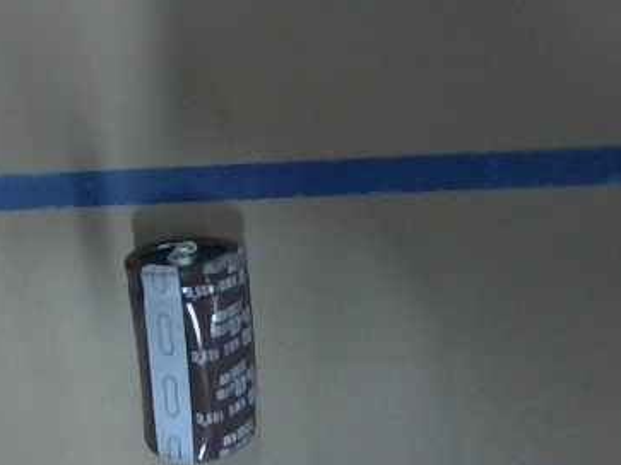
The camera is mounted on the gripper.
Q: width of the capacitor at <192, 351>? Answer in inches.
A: about 1 inch
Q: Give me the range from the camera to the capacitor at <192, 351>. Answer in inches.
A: about 7 inches
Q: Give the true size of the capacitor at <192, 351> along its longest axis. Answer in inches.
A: about 2 inches
